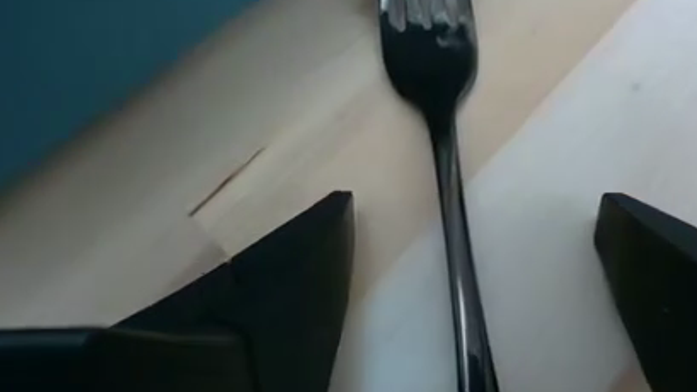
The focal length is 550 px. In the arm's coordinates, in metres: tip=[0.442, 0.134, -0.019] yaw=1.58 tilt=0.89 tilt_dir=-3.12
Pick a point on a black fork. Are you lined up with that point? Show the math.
Black fork: pixel (432, 67)
Spot straight below the gripper: (479, 219)
Offset right in the image ≈ -0.008 m
Offset up in the image ≈ 0.019 m
Image right, in the arm's axes = (cos(yaw), sin(yaw)) = (cos(1.58), sin(1.58)) = (-0.009, 1.000)
Image up, in the arm's axes = (-sin(yaw), cos(yaw)) = (-1.000, -0.009)
Move = offset right * image right + offset up * image up = -0.008 * (-0.009, 1.000) + 0.019 * (-1.000, -0.009) = (-0.019, -0.008) m
Goal = tip + move = (0.442, 0.134) + (-0.019, -0.008) = (0.423, 0.126) m
Distance to move = sqrt((-0.019)^2 + (-0.008)^2) = 0.021 m
Lined up (within 0.02 m)? 0.021 >= 0.02, so no
